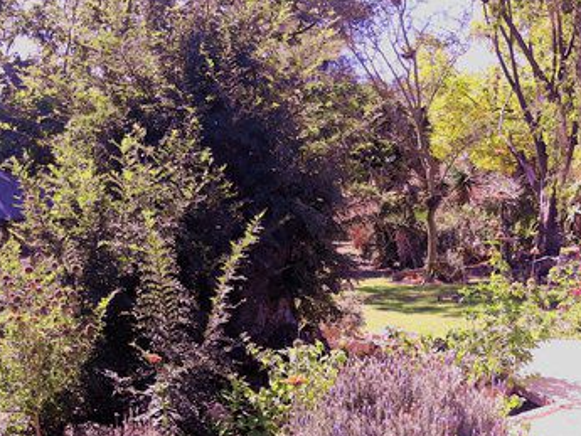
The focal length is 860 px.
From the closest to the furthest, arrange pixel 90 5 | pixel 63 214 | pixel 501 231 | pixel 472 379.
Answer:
pixel 472 379, pixel 63 214, pixel 90 5, pixel 501 231

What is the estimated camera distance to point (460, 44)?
23.4m

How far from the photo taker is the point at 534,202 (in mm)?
22924

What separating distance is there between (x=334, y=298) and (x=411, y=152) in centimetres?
1488

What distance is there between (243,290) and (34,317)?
7.56ft

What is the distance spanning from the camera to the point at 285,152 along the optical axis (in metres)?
7.99

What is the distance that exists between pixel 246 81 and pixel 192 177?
131 cm

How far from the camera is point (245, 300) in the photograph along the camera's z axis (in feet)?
23.8

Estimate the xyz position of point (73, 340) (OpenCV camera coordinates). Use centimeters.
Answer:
(-159, 90, 617)

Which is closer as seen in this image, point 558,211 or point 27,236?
point 27,236

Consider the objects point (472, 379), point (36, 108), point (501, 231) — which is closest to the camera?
point (472, 379)

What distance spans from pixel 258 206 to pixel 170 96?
51.9 inches

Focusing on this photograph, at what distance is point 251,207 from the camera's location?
784 centimetres

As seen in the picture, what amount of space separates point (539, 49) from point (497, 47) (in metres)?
3.65

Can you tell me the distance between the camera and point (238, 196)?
7855 mm

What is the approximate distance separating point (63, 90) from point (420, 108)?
15.1 meters

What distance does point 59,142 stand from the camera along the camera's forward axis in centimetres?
814

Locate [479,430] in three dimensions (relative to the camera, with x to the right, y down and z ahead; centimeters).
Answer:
(103, 117, 474)

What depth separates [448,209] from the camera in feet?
76.3

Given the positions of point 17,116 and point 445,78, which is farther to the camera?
point 445,78

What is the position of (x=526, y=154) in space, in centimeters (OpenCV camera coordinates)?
(664, -180, 2462)

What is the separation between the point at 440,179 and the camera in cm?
2209

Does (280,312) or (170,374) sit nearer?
(170,374)
